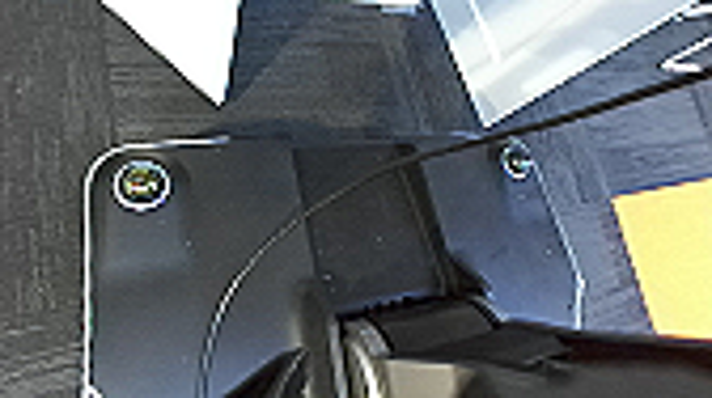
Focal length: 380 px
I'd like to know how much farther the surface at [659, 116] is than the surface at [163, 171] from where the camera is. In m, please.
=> 0.868
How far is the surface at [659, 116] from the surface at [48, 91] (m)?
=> 1.682
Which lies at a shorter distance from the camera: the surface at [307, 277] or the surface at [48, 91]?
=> surface at [307, 277]
